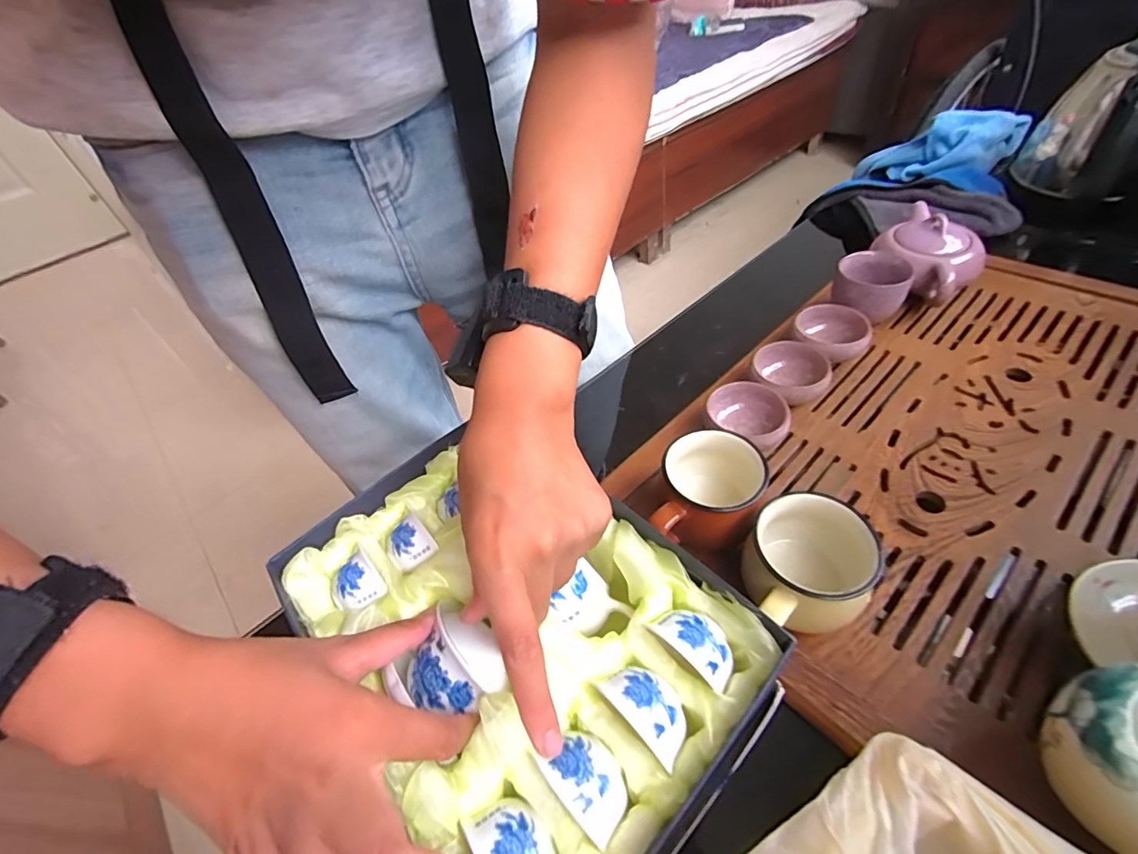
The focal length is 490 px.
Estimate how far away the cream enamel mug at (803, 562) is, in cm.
30.2
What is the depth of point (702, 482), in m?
0.318
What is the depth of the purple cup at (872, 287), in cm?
47.7
